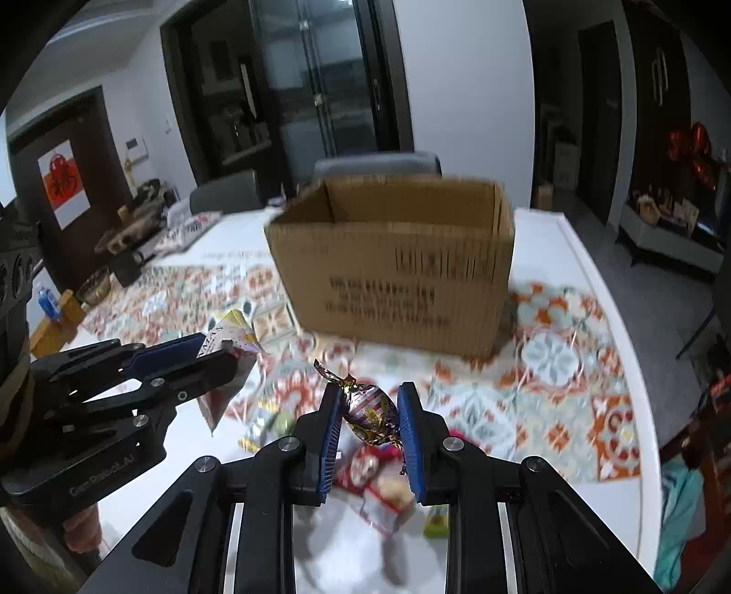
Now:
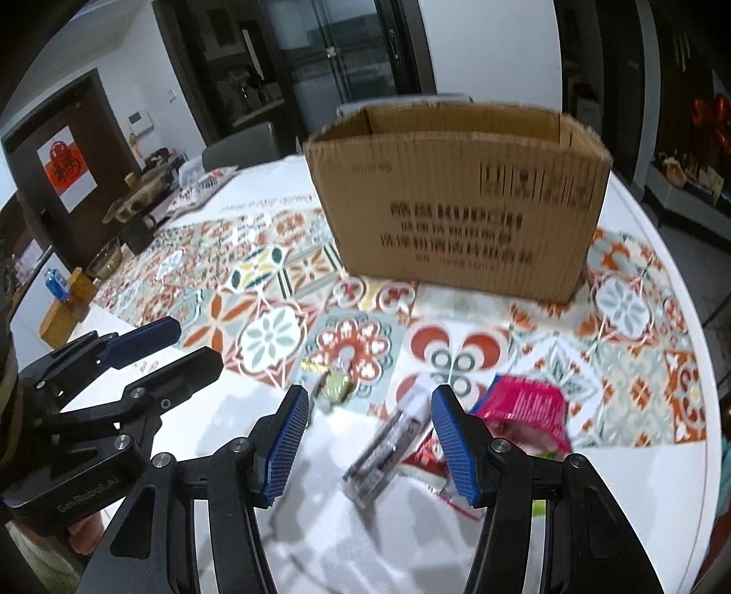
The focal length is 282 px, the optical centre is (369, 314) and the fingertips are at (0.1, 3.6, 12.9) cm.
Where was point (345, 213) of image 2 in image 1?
[296, 283]
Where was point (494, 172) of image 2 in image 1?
[407, 257]
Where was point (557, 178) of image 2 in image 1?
[460, 258]
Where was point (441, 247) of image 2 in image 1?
[372, 314]
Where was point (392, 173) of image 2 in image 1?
[329, 255]
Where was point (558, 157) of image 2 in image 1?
[460, 242]
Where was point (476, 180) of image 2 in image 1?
[393, 262]
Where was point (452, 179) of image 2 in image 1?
[374, 261]
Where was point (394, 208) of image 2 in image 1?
[333, 281]
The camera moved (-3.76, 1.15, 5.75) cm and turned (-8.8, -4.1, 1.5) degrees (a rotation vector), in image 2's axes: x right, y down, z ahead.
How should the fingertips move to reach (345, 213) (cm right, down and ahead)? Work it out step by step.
Match in image 1: (296, 283)
Lens distortion: small
With the camera's turn undone = (296, 283) rotated by (8.8, 4.1, -1.5) degrees = (314, 241)
Shift in x = 314 - 345 = -31 px
Pixels from centre = 314 - 369 = -55 px
Depth = (focal length * move right - pixels from centre * move ahead) / shift = (282 * (-3.76) - (-55) * 5.75) / (-31) = (-1060.32 - (-316.25)) / (-31) = -744.07 / (-31) = 24.0 cm
Right of the camera ~ -2.2 cm
Down from the camera ~ -9.1 cm
Offset = (right, down, depth) - fingertips = (-2.2, -9.1, 24.0) - (0.1, 3.6, 12.9) = (-2.3, -12.7, 11.1) cm
Between the fingers? no
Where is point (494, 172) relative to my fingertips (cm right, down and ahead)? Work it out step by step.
Match in image 1: (407, 257)
Lens distortion: too large to triangulate
Depth by eye ~ 15.5 cm
Right of the camera ~ 8.2 cm
Down from the camera ~ -9.3 cm
Offset = (right, down, depth) - fingertips = (8.2, -9.3, 15.5) - (0.1, 3.6, 12.9) = (8.1, -12.9, 2.6) cm
Between the fingers? no
